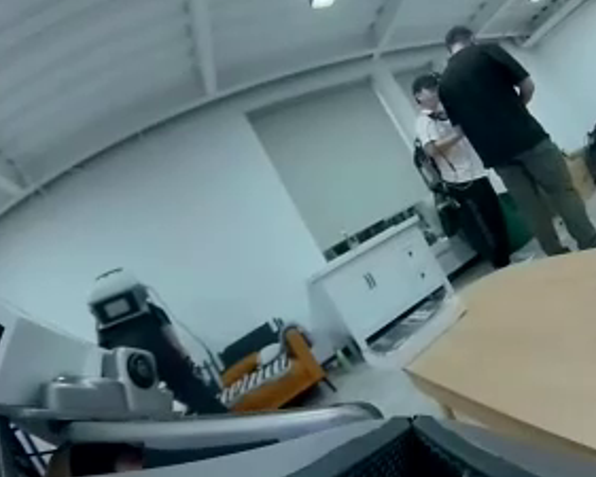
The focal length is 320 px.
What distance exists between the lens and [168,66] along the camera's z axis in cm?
268.2

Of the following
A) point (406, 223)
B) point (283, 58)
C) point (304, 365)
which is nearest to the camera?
point (304, 365)

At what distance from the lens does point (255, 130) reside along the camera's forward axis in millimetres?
3245

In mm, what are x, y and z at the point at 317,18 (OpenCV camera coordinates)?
(58, -2094, 2826)

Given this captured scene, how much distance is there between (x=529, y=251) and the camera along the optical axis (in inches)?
87.86

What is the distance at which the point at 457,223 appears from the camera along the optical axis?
2.35 m

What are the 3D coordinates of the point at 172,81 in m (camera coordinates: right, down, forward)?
(-1.179, -1.386, 2.876)

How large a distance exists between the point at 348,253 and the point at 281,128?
1.58 m

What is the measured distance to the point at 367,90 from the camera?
3.55 m

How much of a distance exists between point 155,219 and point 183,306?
0.78m

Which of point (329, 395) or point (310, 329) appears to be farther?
point (310, 329)

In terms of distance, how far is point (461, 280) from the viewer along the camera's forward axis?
2755 mm

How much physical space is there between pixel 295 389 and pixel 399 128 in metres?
2.93

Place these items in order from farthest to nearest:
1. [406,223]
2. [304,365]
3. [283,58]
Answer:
[283,58] → [406,223] → [304,365]

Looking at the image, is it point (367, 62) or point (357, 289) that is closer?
point (357, 289)

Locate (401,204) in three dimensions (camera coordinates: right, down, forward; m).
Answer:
(1.082, -0.376, 3.285)

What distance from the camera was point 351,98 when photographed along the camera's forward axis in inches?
137.13

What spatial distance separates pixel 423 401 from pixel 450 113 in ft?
5.02

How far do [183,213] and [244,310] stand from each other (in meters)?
0.99

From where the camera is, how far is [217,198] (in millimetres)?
2979

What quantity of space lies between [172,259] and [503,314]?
2.72m

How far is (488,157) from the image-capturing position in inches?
58.30
